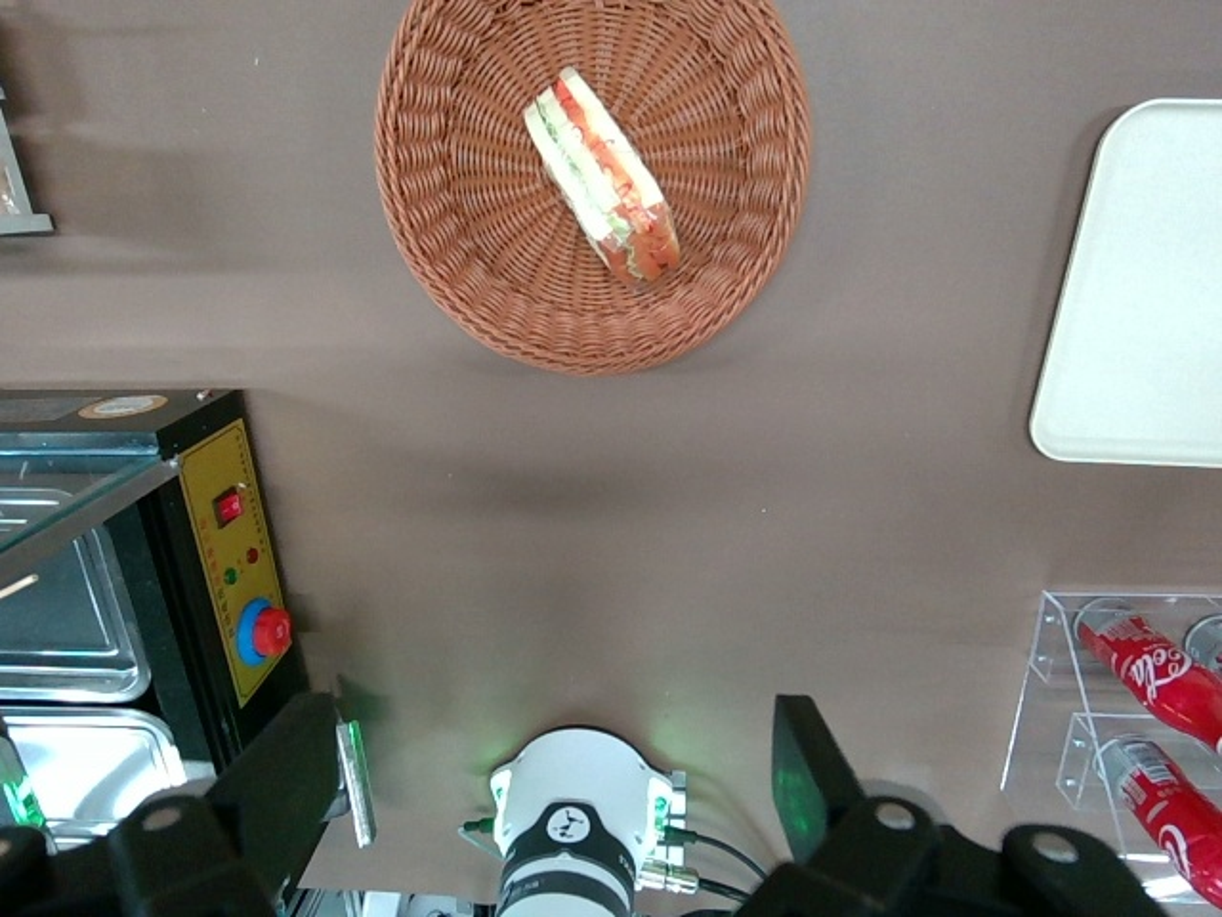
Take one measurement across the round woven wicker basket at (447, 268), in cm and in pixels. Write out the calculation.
Actual size ≈ 29.3 cm
Edges: (379, 187), (806, 187)
Apparent size = 806 − 379 = 427 px
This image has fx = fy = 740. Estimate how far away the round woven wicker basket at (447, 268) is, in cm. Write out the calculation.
Distance = focal length × actual size / apparent size = 740 × 29.3 / 427 = 50.8 cm
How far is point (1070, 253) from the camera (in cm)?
55.1
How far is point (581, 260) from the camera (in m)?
0.562
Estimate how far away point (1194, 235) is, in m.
0.540
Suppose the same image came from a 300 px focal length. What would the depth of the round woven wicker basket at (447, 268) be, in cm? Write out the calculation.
Distance = focal length × actual size / apparent size = 300 × 29.3 / 427 = 20.6 cm
